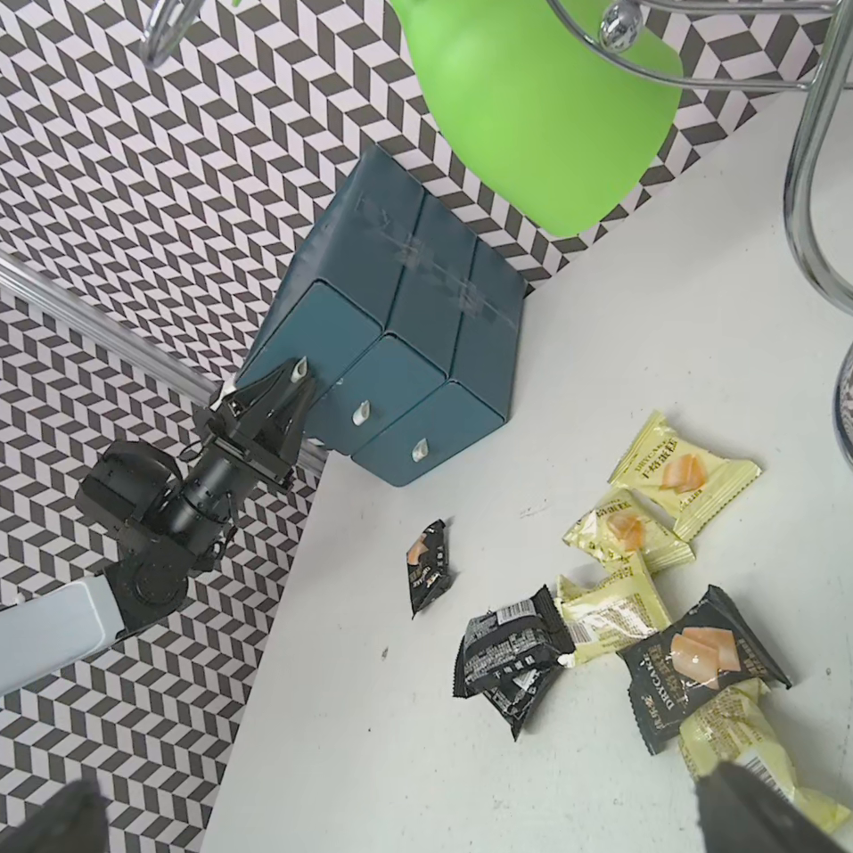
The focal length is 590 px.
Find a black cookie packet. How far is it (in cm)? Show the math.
Pixel: (514, 641)
Endpoints: (488, 612), (516, 674)
Span in pixels = sqrt((516 - 488)^2 + (674 - 612)^2) = 68 px
Physical span ≈ 4.3 cm
Distance = focal length * physical span / span in pixels = 590 * 4.3 / 68 = 37.3 cm
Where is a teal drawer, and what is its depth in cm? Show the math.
Pixel: (389, 381)
Endpoints: (344, 373), (393, 421)
Span in pixels = sqrt((393 - 344)^2 + (421 - 373)^2) = 69 px
Physical span ≈ 6.8 cm
Distance = focal length * physical span / span in pixels = 590 * 6.8 / 69 = 58.1 cm
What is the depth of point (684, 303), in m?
0.44
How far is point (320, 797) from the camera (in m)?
0.52
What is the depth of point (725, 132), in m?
0.50
